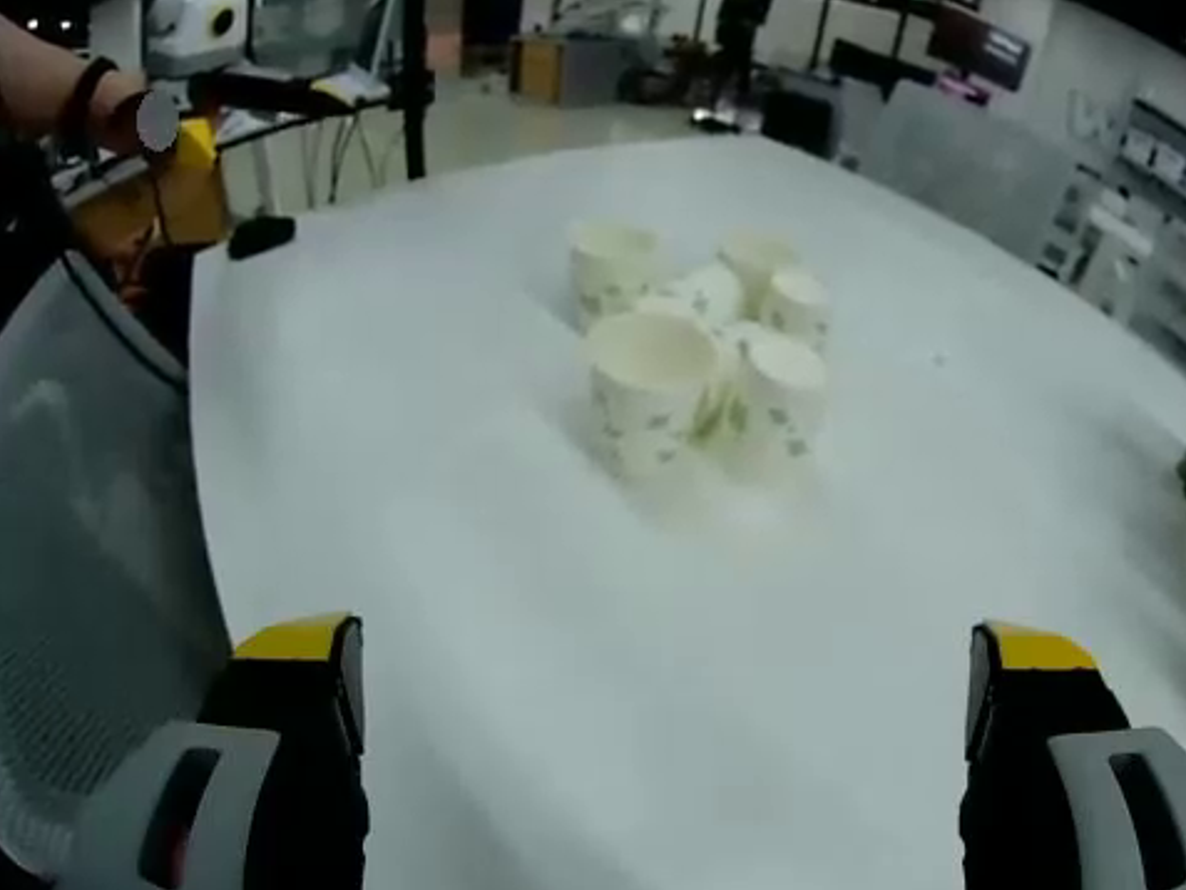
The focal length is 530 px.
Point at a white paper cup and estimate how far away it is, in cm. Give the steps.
Position in the image: (652, 361)
Edge pixels: (650, 314), (663, 468)
Apparent size = √((663 − 650)² + (468 − 314)²) = 155 px
True size ≈ 9.1 cm
Depth = focal length × true size / apparent size = 530 × 9.1 / 155 = 31.1 cm
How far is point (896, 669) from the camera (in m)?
0.236
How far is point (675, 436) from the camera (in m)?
0.298
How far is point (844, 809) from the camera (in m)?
0.177
